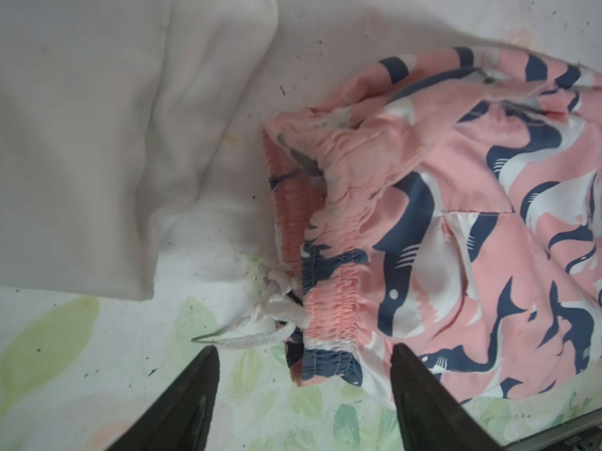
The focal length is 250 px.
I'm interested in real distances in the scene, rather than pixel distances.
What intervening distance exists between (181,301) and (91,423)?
0.07 meters

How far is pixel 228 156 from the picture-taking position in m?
0.14

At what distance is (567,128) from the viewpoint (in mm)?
171

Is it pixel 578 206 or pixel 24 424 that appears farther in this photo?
pixel 578 206

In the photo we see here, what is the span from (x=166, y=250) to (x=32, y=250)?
0.05 meters

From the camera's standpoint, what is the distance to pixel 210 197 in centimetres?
13.6

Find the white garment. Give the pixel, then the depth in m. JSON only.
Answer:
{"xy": [72, 136], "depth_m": 0.091}

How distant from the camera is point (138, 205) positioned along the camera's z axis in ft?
0.35

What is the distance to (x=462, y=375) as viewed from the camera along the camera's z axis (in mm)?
179

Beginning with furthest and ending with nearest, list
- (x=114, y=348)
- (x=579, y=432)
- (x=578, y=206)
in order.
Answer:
(x=579, y=432), (x=578, y=206), (x=114, y=348)

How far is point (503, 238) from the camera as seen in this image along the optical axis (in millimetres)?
167

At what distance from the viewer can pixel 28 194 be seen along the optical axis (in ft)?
0.29

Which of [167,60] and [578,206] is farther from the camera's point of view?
[578,206]

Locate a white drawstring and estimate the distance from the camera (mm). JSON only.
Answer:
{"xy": [258, 340], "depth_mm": 160}

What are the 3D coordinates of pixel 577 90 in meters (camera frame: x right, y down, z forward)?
(0.208, -0.095, 0.183)

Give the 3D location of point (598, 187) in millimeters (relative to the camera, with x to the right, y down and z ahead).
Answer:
(254, -30, 209)

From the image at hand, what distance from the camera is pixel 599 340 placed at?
0.25 metres

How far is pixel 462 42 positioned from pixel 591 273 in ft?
0.75

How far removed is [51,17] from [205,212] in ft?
0.28
